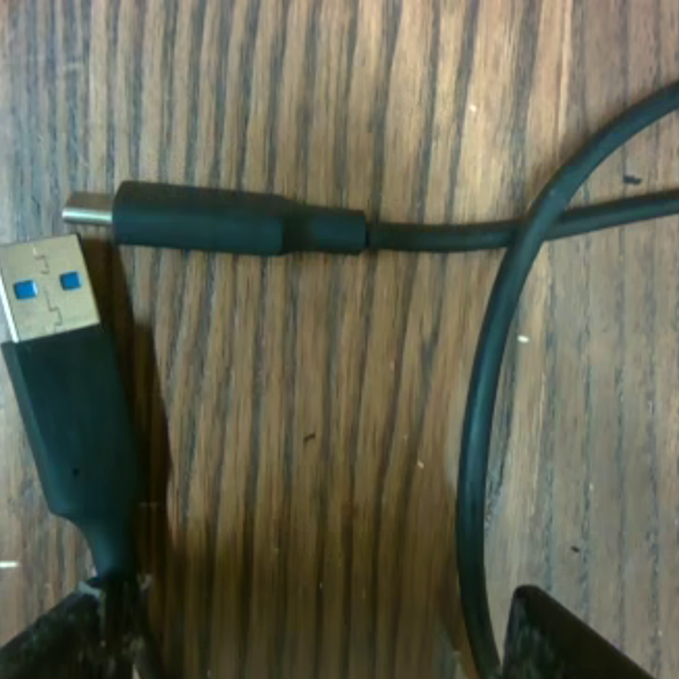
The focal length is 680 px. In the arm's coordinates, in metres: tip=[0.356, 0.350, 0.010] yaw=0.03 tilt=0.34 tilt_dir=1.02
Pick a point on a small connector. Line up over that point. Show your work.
Small connector: pixel (38, 268)
Spot straight below the gripper: (307, 570)
Error right in the picture ≈ -0.038 m
Error up in the picture ≈ 0.048 m
Picture right, in the arm's axes = (cos(yaw), sin(yaw)) = (cos(0.03), sin(0.03)) = (1.000, 0.030)
Picture up, in the arm's axes = (-sin(yaw), cos(yaw)) = (-0.030, 1.000)
Move = error right × picture right + error up × picture up = -0.038 × (1.000, 0.030) + 0.048 × (-0.030, 1.000) = (-0.039, 0.047) m
Target = tip + move = (0.356, 0.350) + (-0.039, 0.047) = (0.317, 0.397) m
Length of the move = √((-0.039)² + 0.047²) = 0.061 m
Lined up before the move (within 0.02 m)? 0.061 ≥ 0.02, so no
